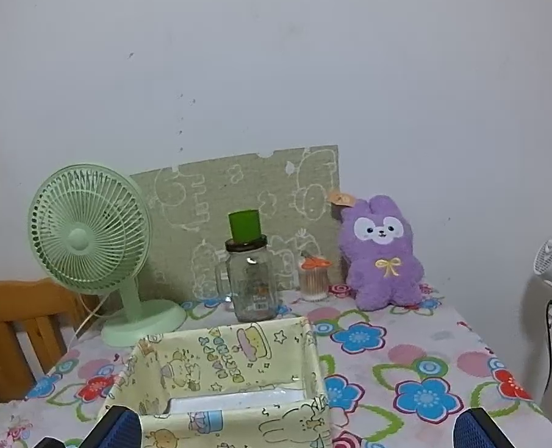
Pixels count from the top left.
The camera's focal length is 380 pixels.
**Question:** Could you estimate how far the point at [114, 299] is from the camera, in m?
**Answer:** 0.764 m.

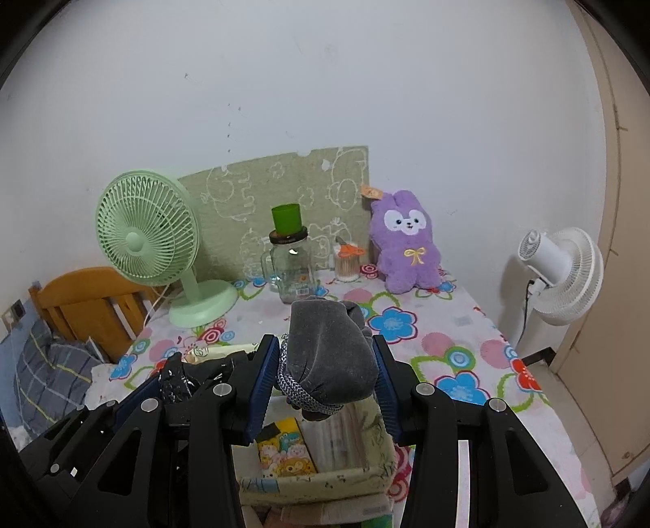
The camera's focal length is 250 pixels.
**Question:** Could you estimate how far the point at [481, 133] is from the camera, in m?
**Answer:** 0.456 m.

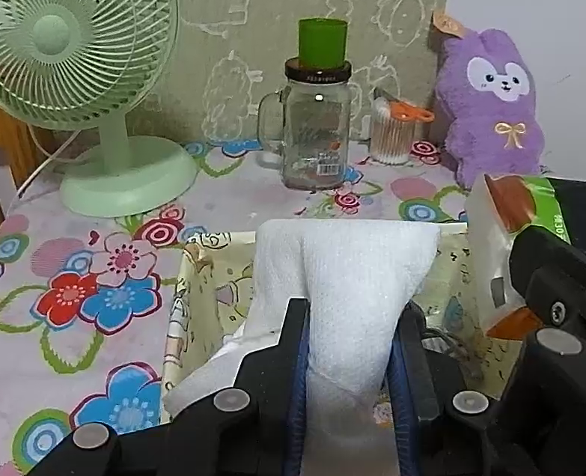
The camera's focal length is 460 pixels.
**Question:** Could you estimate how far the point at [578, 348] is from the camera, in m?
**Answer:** 0.057 m.

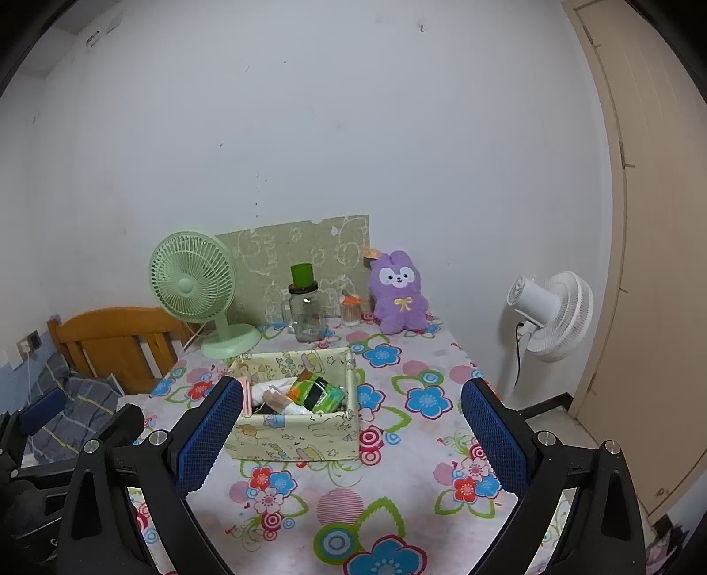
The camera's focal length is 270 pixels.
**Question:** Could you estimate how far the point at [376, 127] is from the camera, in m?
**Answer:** 0.613 m.

